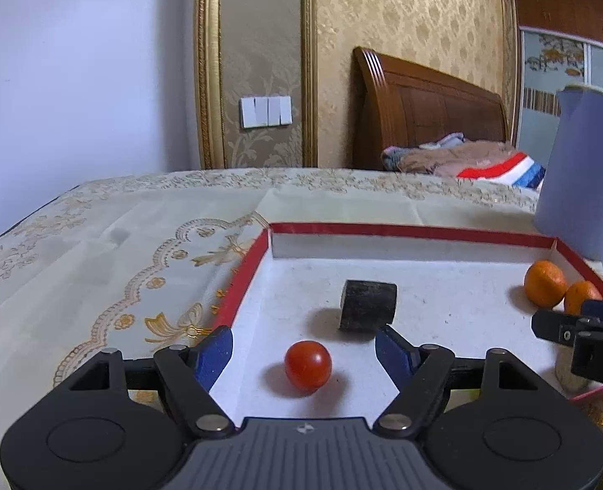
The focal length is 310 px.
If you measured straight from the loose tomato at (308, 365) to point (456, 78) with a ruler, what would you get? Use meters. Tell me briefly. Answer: roughly 1.862 m
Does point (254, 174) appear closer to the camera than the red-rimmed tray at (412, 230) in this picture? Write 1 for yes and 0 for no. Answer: 0
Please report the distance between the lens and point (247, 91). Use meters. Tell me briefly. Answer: Looks like 0.810 m.
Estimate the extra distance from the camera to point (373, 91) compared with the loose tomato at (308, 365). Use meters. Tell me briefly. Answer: About 0.889 m.
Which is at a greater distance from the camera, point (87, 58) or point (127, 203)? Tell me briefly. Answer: Looks like point (87, 58).
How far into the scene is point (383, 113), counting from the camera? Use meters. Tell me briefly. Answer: Estimated at 1.073 m.
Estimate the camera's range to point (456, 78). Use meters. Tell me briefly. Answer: 1.442 m.
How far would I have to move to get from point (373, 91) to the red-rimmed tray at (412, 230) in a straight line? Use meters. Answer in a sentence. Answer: I'd say 0.967 m.
